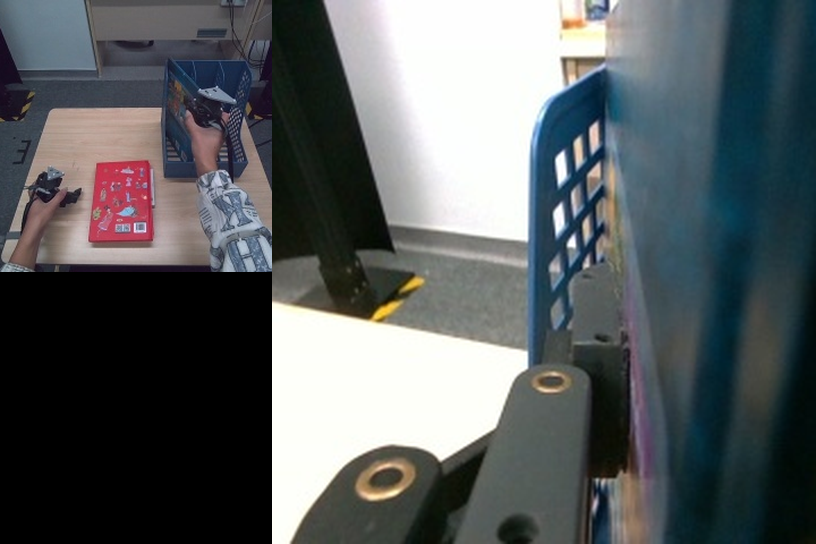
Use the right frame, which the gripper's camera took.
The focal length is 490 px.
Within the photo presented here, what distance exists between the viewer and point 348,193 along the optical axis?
1.51m

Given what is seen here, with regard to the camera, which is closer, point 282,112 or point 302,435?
point 302,435

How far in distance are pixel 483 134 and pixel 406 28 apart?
35.4cm

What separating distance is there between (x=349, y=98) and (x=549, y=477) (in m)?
1.48

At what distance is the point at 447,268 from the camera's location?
69.38 inches

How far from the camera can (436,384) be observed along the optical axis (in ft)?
1.49

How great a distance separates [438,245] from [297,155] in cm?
59.0

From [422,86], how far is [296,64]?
338 mm

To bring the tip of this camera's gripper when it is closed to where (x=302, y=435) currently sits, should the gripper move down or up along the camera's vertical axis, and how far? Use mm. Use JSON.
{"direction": "down", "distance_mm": 128}

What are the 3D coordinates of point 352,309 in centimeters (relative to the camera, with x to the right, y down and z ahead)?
(-59.7, 11.8, 161.9)

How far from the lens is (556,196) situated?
18.2 cm

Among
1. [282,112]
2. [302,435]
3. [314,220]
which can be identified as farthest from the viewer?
[314,220]

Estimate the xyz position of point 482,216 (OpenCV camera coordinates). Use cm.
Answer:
(-20.9, -19.3, 173.9)

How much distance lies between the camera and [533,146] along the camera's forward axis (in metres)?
0.17

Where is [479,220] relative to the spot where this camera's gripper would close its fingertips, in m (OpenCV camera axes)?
(-0.240, -0.185, 1.645)

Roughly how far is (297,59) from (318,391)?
1.16m

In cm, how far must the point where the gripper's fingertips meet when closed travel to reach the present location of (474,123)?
151.2

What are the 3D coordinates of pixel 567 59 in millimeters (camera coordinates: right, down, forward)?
(67, -569, 1317)

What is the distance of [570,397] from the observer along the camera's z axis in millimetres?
74

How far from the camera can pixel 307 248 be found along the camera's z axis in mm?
1664

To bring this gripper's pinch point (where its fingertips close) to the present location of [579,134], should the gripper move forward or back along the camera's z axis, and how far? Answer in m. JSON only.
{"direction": "forward", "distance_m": 0.080}

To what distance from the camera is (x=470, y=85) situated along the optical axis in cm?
146.5

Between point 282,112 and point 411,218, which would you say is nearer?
point 282,112

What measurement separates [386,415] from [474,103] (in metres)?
1.24

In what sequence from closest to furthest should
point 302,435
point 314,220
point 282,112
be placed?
point 302,435
point 282,112
point 314,220

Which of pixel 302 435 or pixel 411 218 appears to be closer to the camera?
pixel 302 435

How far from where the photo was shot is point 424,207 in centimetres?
182.0
